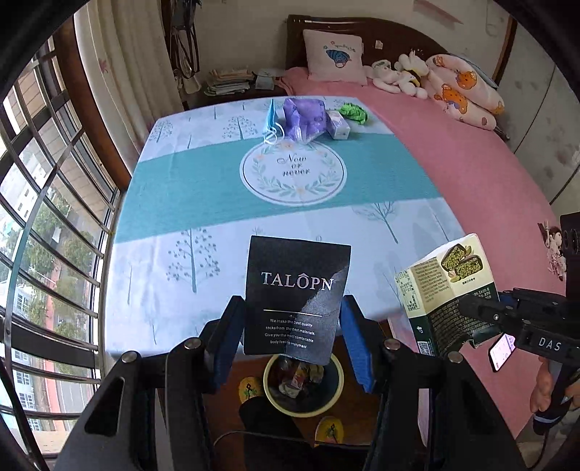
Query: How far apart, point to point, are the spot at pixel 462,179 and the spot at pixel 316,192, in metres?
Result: Approx. 0.719 m.
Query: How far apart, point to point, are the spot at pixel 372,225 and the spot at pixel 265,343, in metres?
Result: Approx. 0.285 m.
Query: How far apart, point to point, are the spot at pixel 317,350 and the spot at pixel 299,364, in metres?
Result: Approx. 0.733 m.
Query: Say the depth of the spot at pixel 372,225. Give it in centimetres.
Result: Approx. 34.7 cm.
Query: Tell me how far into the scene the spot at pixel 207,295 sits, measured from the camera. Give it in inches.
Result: Approx. 11.1 in.
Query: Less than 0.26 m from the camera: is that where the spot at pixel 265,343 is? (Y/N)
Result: Y.
